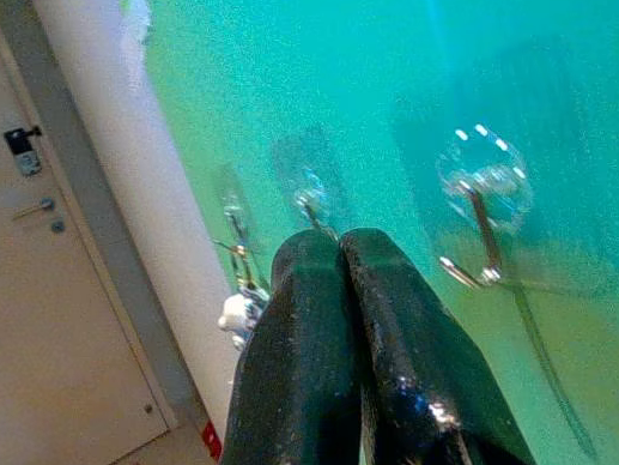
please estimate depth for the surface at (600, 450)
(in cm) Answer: ~10.9 cm.
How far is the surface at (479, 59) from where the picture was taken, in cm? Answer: ~9.8 cm.
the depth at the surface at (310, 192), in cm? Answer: ~18.4 cm.
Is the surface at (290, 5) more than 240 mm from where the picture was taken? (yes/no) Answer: No.
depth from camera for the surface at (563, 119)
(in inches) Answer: ~3.5 in.
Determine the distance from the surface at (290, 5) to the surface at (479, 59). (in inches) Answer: ~2.9 in.
